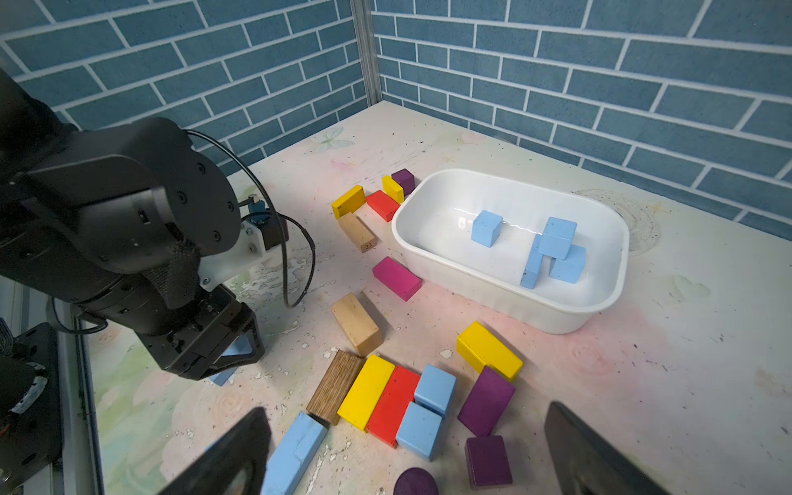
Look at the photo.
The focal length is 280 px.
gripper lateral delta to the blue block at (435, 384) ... 3.0 cm to the right
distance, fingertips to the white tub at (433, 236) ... 33.2 cm
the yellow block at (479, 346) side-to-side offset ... 7.6 cm to the right
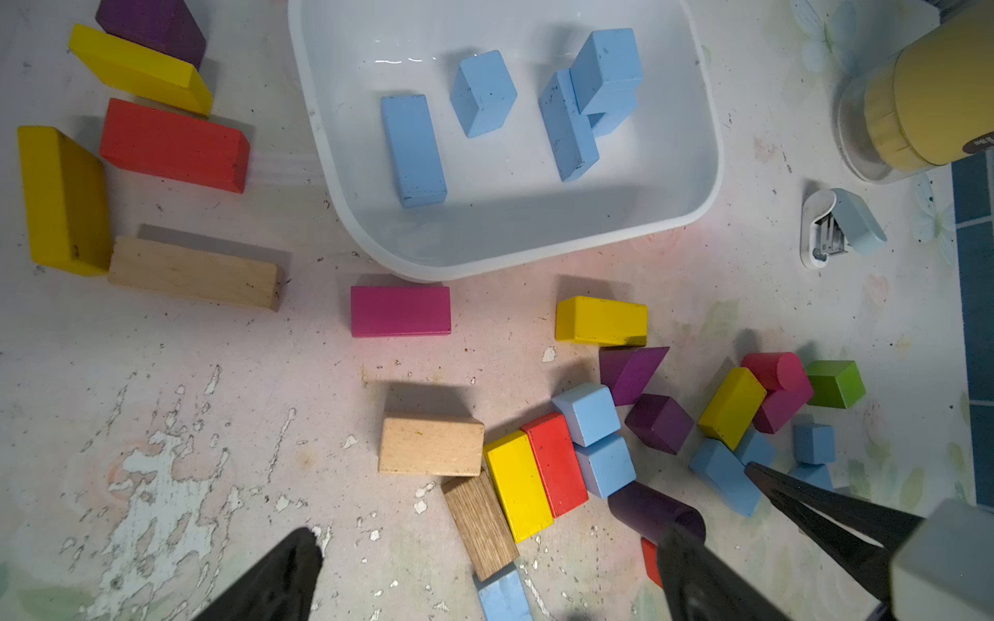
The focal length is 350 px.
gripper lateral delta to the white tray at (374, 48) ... 6.8 cm to the left
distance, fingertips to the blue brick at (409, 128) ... 21.6 cm
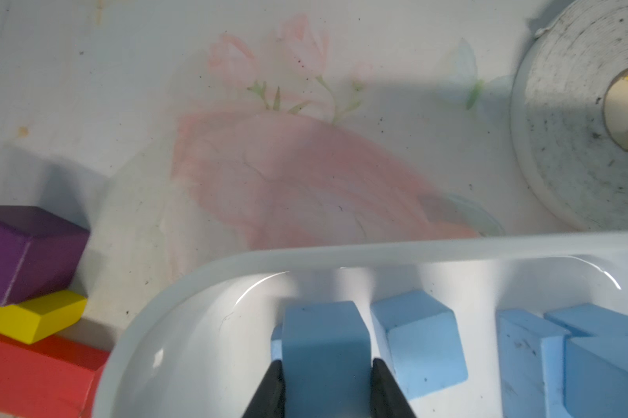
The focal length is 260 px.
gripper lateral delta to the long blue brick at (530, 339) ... 9.0 cm to the right
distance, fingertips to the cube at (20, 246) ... 13.2 cm
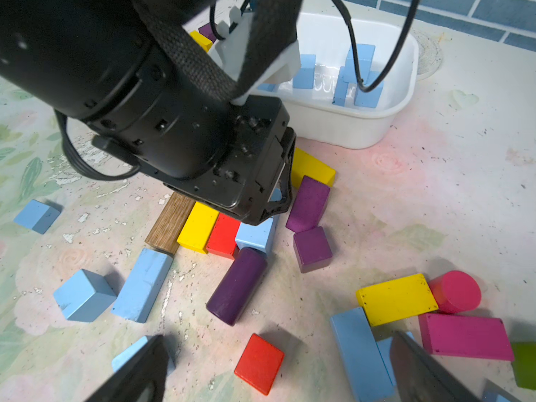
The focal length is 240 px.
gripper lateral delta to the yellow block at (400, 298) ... 10.8 cm to the right
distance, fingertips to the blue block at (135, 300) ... 18.2 cm
